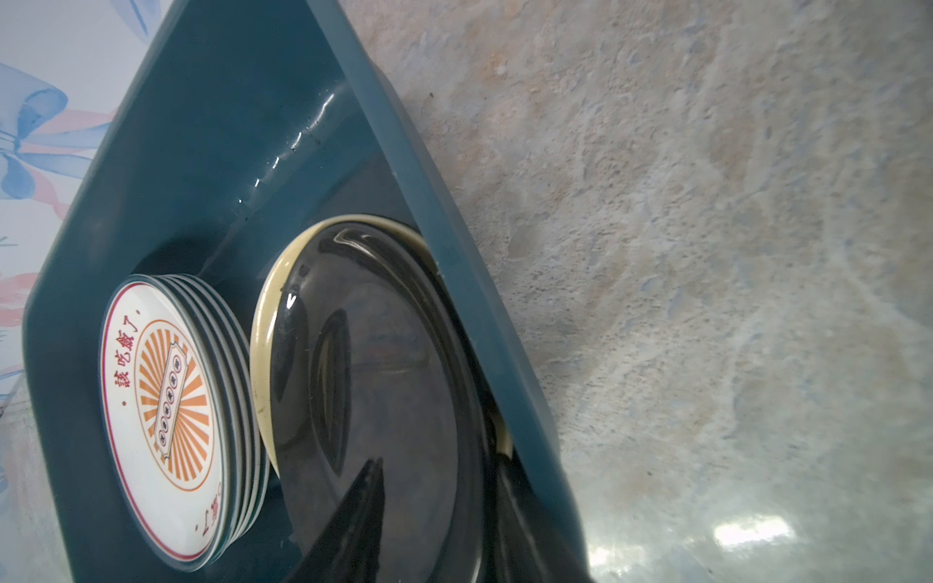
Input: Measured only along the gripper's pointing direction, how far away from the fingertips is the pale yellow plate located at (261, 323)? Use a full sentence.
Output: The along-axis distance from the fingertips to the pale yellow plate located at (261, 323) works out to 66 millimetres.
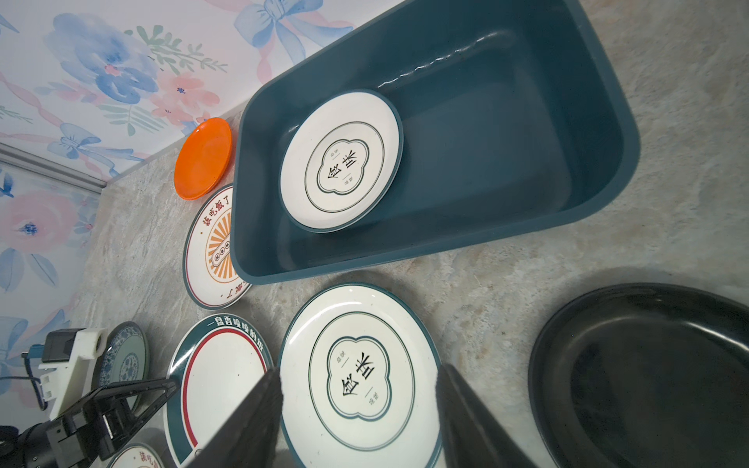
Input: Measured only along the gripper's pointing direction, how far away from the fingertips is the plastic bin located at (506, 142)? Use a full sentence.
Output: The along-axis distance from the fingertips to the plastic bin located at (506, 142) works out to 210 millimetres.
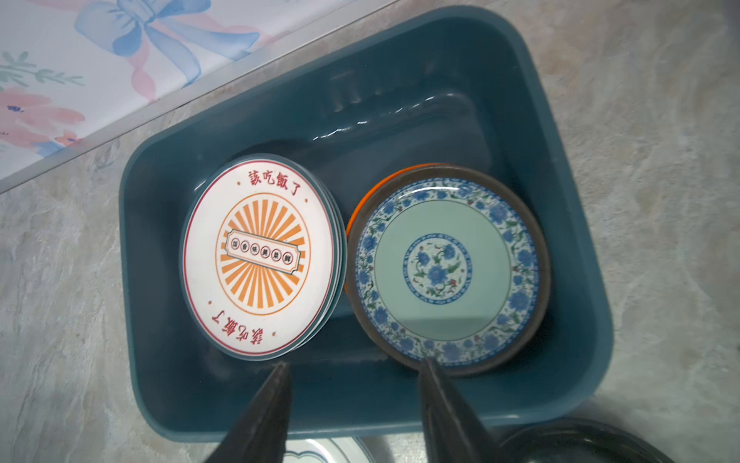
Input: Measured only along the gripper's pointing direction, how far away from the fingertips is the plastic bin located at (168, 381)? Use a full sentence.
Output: The along-axis distance from the fingertips to the plastic bin located at (168, 381) works out to 96 millimetres.
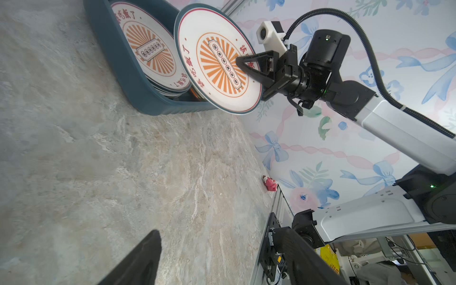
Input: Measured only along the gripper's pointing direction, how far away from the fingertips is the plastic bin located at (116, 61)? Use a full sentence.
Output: The along-axis distance from the fingertips to the plastic bin located at (116, 61) works out to 214 millimetres.
